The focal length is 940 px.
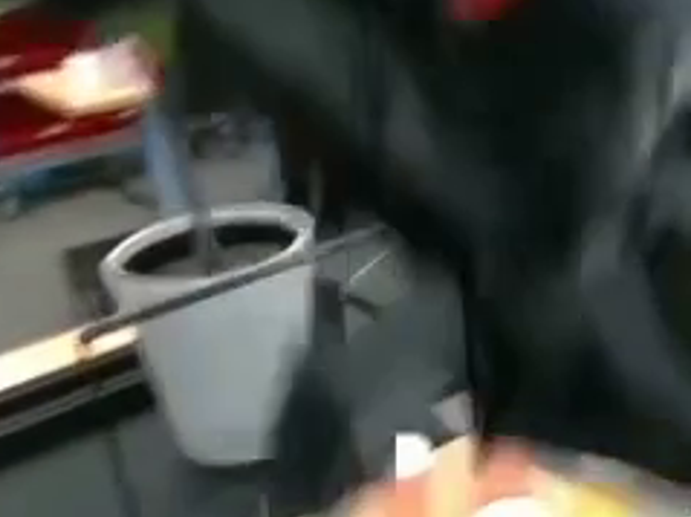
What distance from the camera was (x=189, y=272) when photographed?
0.608 meters

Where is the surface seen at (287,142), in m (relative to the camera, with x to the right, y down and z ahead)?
(-0.014, -0.028, 0.234)

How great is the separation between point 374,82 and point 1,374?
0.611m

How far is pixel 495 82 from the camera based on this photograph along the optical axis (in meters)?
0.207

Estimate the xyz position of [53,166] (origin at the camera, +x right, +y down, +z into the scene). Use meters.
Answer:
(-1.275, -0.393, 4.244)

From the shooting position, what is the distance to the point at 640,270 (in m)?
0.229

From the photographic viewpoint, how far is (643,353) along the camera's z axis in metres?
0.206

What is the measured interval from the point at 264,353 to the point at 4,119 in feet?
12.672

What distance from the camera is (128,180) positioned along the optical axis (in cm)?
436.3

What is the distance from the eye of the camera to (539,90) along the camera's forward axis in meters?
0.198

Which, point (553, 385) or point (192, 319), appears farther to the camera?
point (192, 319)

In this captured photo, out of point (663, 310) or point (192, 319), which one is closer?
point (663, 310)

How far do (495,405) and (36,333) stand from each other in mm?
2913

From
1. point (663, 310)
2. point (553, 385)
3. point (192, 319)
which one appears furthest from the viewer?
point (192, 319)

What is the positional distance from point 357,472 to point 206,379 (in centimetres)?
40.6

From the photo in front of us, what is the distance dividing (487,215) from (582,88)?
0.120 ft

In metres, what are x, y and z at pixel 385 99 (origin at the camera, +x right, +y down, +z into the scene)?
(0.010, -0.037, 0.225)

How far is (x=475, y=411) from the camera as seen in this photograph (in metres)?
0.205

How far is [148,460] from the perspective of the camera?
0.625 m

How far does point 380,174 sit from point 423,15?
0.038 metres

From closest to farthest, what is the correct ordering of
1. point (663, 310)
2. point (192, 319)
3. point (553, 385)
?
point (553, 385) < point (663, 310) < point (192, 319)

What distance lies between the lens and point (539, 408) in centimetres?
20.5
